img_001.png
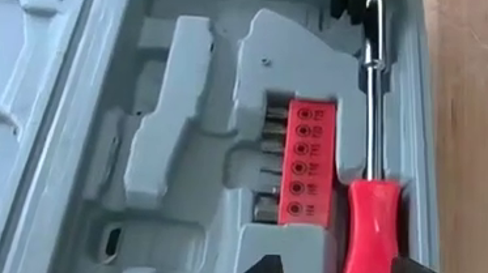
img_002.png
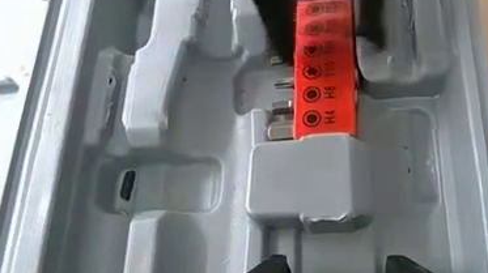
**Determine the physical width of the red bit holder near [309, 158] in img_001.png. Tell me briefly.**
The red bit holder near [309, 158] in img_001.png is roughly 1.8 cm across.

